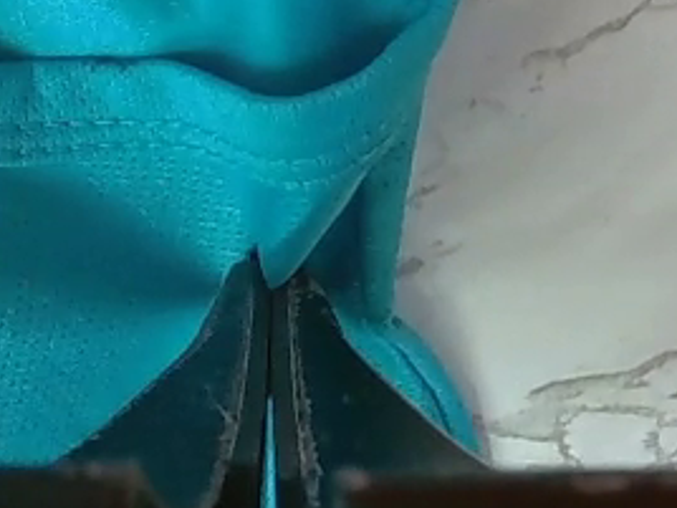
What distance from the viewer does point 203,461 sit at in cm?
8.0

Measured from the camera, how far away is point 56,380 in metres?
0.153

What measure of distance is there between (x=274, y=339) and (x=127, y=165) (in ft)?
0.112

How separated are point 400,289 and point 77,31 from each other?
6.2cm

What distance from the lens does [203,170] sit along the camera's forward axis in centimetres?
13.3

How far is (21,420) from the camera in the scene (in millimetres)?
156

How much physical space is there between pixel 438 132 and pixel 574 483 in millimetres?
102

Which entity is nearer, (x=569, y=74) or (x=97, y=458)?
(x=97, y=458)

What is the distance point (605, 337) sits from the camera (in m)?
0.158

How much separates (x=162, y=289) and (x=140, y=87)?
3.3cm

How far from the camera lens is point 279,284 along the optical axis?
0.136 metres

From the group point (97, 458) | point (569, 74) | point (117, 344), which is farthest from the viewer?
point (117, 344)

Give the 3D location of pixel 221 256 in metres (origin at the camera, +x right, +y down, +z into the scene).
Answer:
(-0.017, 0.000, 0.142)

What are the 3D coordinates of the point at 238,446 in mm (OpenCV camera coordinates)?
(-8, 16, 85)

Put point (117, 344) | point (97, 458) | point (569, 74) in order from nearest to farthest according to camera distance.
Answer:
point (97, 458), point (569, 74), point (117, 344)

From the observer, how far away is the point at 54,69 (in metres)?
0.126

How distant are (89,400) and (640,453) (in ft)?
0.303

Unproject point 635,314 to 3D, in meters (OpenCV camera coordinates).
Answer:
(0.045, 0.009, 0.154)

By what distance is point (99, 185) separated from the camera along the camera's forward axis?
0.443 feet

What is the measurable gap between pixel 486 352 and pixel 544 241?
2.4 centimetres

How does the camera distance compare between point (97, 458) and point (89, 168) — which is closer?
point (97, 458)

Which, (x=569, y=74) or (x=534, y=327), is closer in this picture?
(x=569, y=74)

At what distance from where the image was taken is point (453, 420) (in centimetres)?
16.6
